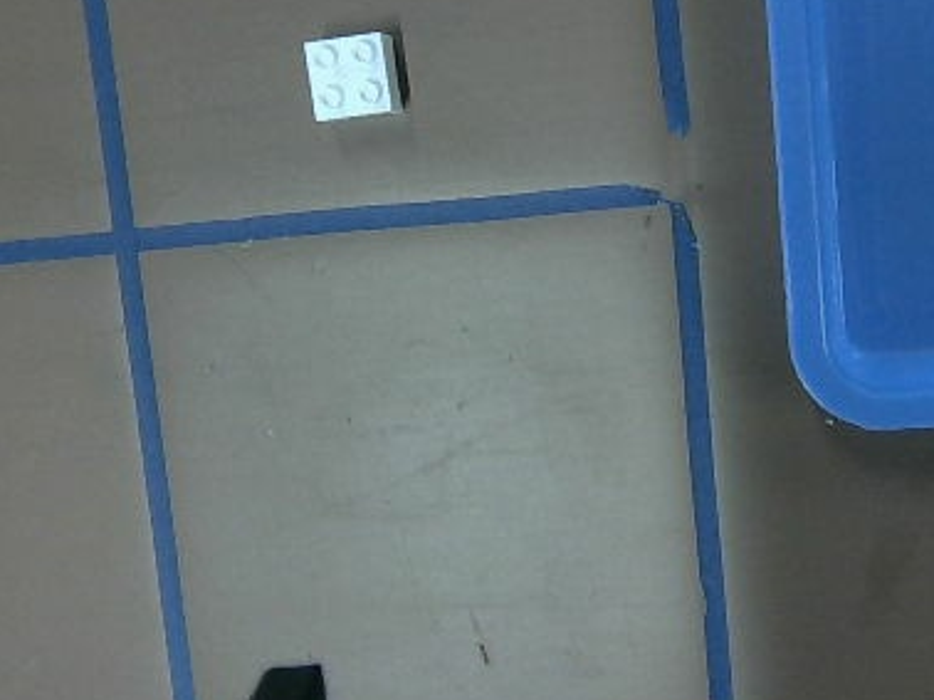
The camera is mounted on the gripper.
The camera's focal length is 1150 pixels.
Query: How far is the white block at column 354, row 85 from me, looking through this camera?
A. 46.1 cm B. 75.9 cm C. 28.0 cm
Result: A. 46.1 cm
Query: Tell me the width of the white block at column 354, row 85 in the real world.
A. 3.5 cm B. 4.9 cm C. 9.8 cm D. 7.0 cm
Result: A. 3.5 cm
